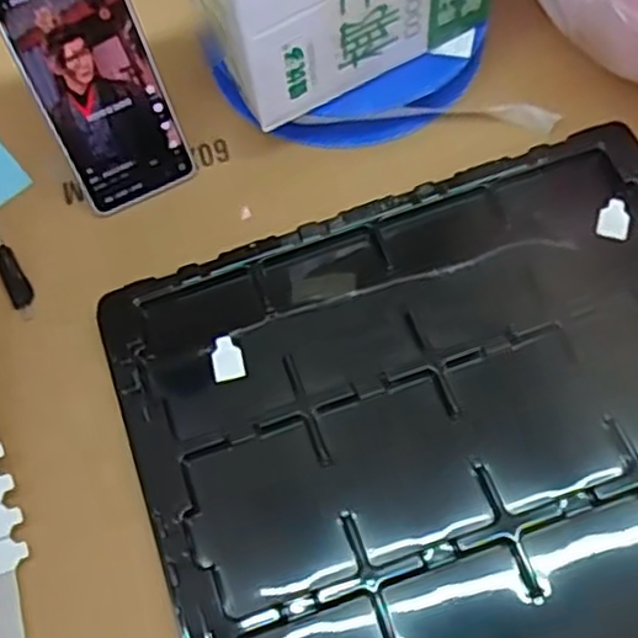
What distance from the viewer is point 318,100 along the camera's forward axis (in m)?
0.531

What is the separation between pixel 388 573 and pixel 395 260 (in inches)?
7.48

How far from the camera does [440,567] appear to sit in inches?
17.66

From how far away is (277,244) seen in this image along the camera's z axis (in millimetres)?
522

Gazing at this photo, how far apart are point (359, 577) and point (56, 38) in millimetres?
364

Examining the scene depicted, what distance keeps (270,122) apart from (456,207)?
0.433ft

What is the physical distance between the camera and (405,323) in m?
0.500

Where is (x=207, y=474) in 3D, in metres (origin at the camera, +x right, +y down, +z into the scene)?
(-0.065, 0.091, 0.472)

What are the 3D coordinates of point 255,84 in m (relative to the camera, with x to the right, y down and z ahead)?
(-0.039, -0.144, 0.494)

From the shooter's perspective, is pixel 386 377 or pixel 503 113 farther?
pixel 503 113

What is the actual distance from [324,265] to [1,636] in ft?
0.941

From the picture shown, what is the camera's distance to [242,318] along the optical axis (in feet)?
1.684

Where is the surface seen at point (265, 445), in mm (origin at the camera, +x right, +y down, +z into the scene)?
(-32, 75, 479)

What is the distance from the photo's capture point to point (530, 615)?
1.433 feet

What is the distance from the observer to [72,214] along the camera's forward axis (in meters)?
0.568

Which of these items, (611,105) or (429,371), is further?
(611,105)

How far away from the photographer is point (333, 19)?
0.487 m

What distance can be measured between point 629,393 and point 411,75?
0.835 feet

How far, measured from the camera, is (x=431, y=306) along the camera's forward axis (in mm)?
501

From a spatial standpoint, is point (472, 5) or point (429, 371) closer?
point (429, 371)

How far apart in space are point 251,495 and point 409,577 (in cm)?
9.9
